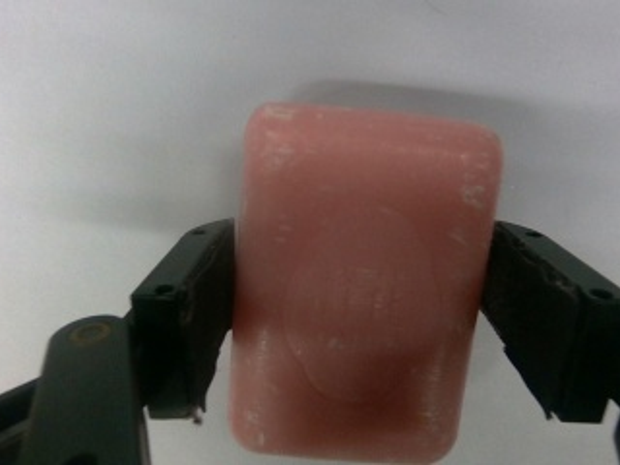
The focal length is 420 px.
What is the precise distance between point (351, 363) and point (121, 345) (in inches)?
1.58

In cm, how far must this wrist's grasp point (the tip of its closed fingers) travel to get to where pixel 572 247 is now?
6.4

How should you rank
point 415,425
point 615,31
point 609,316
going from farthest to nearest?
point 615,31, point 415,425, point 609,316

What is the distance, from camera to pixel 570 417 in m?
0.067

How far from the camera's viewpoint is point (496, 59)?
0.349 ft

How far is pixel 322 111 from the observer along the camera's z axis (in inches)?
2.97

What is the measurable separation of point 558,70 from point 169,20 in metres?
0.099

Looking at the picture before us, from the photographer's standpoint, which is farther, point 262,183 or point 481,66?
point 481,66

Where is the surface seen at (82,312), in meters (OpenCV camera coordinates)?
(-0.063, 0.022, 0.117)

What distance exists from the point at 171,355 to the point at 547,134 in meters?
0.106

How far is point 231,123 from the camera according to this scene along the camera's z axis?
0.108 metres

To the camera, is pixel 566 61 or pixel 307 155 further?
pixel 566 61

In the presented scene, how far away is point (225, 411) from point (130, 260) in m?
0.052

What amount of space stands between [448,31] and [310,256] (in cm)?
7.1

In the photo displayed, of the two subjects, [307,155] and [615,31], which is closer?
[307,155]

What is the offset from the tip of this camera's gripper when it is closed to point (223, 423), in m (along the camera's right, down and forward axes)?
(-0.036, 0.050, 0.013)

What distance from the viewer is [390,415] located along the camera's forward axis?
3.19 inches

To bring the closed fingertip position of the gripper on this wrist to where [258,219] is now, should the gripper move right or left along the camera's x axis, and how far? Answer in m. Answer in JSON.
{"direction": "left", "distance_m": 0.020}

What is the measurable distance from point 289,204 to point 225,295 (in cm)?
2.3

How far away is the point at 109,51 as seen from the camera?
103 millimetres

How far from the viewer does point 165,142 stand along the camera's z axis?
0.355 ft

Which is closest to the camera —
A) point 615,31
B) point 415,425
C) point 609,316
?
point 609,316

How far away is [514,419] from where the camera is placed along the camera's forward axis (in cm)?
12.8

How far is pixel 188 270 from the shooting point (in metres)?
0.071

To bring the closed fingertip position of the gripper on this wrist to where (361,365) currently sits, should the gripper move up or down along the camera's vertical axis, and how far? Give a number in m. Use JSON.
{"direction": "down", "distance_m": 0.019}

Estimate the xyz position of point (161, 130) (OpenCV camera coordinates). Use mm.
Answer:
(-38, -26, 108)

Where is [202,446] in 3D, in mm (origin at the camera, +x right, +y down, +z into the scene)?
(-32, 64, 126)
